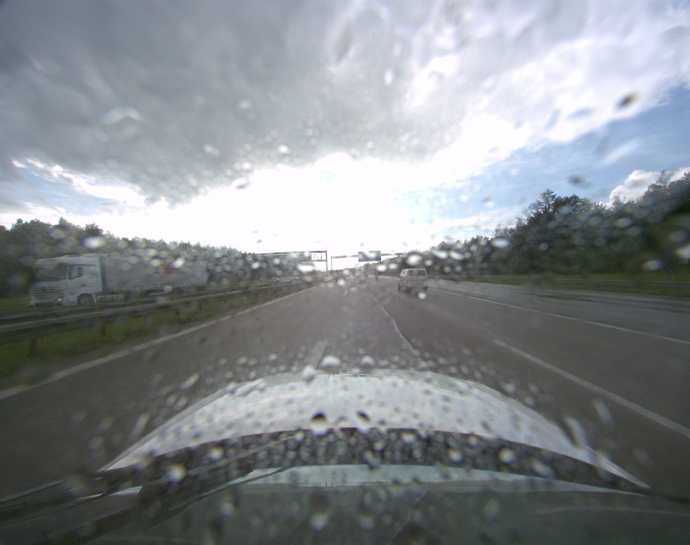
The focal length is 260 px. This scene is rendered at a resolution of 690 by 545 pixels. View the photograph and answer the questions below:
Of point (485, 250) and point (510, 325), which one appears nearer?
point (510, 325)

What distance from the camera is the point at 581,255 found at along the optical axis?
32.5 metres

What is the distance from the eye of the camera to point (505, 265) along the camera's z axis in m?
56.3

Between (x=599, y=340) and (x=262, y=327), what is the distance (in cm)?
792

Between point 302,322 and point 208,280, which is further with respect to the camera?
point 208,280

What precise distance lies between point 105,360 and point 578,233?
172 ft

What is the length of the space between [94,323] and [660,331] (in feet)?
43.1

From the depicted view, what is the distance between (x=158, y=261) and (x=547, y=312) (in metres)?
30.4

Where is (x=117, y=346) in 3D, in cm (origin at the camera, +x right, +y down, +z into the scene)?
(-513, 164, 569)

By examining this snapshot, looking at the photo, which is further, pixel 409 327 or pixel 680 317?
pixel 680 317

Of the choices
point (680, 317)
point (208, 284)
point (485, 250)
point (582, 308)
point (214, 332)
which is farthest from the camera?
point (485, 250)

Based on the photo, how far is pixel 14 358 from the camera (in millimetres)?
4657

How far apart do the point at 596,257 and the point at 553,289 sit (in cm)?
1943

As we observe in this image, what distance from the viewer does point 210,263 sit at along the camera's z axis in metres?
34.2

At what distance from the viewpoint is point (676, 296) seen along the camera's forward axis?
13323 mm

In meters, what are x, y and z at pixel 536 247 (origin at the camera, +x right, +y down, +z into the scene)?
(29.49, -3.63, 40.90)

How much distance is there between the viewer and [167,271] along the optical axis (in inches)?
1052

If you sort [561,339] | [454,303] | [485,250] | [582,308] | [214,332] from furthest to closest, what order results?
[485,250]
[454,303]
[582,308]
[214,332]
[561,339]

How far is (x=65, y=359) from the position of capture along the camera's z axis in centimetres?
480

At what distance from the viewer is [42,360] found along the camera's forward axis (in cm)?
467

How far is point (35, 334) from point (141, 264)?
74.5ft

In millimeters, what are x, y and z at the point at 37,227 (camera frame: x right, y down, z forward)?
(-48624, -6703, 40249)

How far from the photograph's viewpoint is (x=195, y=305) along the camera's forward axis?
31.6 ft
